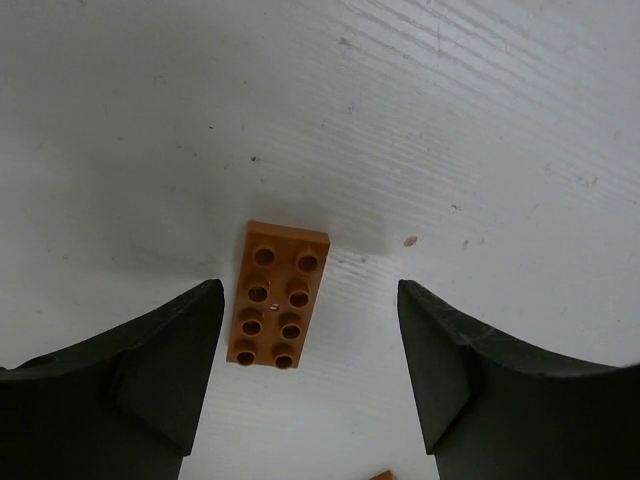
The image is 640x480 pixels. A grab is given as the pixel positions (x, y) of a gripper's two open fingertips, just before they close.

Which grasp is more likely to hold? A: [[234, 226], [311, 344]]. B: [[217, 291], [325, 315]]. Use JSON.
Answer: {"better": "B", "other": "slips"}

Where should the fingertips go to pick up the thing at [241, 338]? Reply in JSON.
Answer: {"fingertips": [[208, 289], [337, 306]]}

